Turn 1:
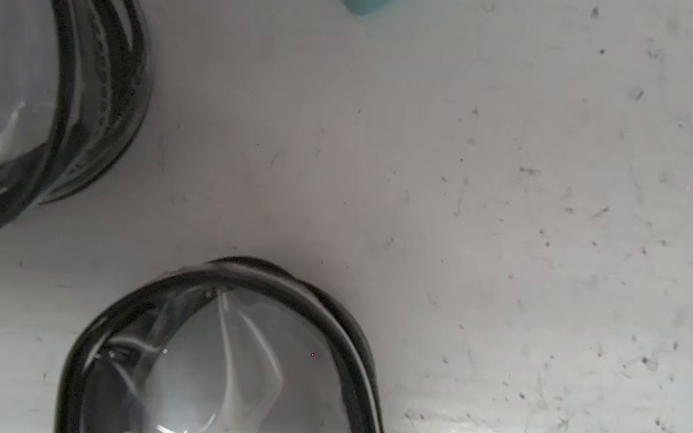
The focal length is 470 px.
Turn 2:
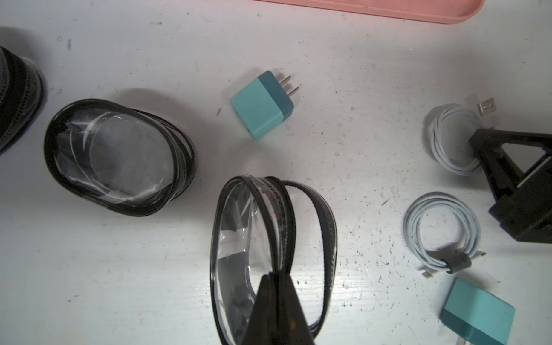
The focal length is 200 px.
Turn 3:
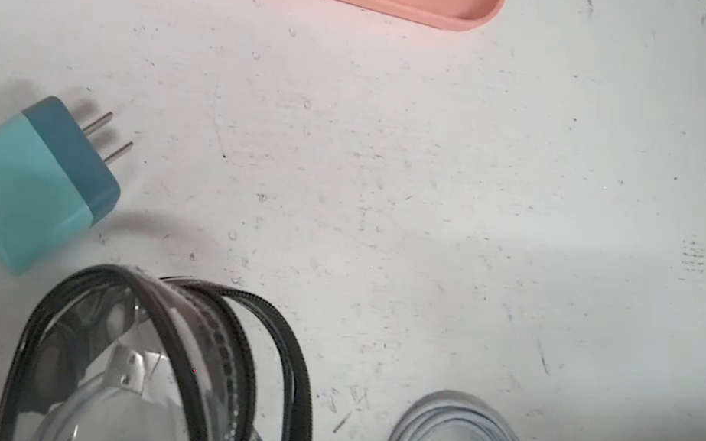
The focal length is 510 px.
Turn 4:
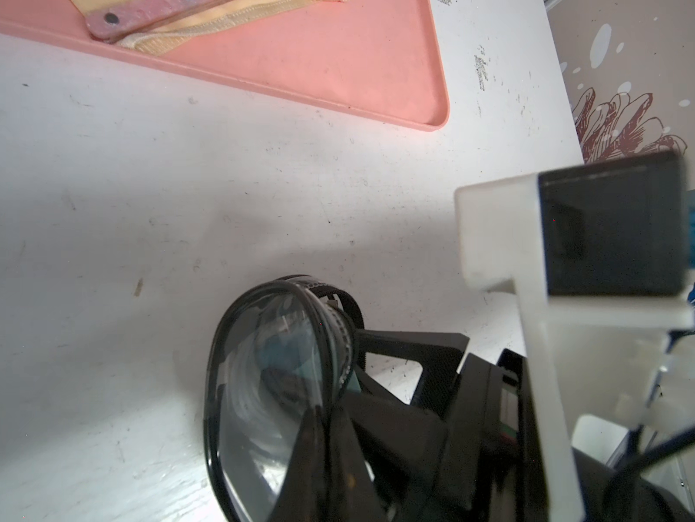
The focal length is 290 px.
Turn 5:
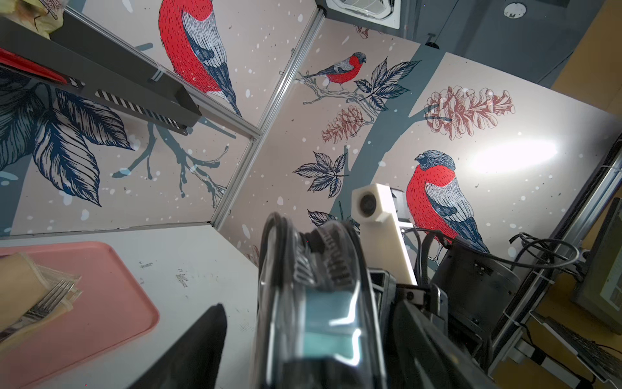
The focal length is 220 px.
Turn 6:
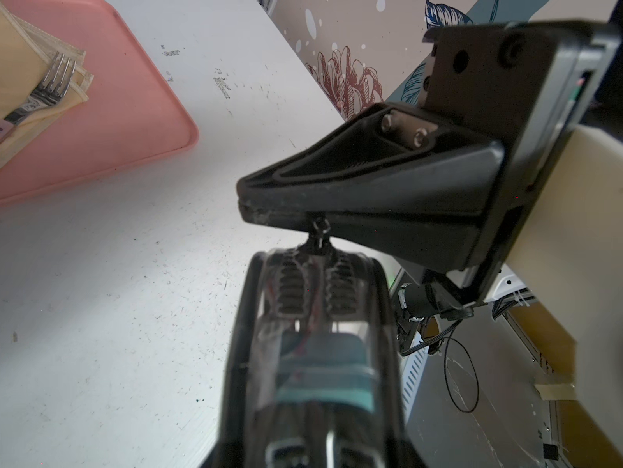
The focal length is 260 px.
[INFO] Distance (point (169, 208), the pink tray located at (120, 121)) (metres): 0.130
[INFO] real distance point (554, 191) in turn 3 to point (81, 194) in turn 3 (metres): 0.258
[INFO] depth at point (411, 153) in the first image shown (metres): 0.139
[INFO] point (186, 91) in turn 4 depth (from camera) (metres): 0.164
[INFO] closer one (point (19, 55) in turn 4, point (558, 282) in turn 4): point (558, 282) in turn 4
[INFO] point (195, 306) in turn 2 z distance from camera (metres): 0.187
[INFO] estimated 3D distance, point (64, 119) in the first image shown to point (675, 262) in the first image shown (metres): 0.167
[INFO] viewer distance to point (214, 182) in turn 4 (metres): 0.166
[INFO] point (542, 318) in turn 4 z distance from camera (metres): 0.077
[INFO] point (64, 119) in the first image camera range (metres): 0.095
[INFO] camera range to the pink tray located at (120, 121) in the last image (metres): 0.349
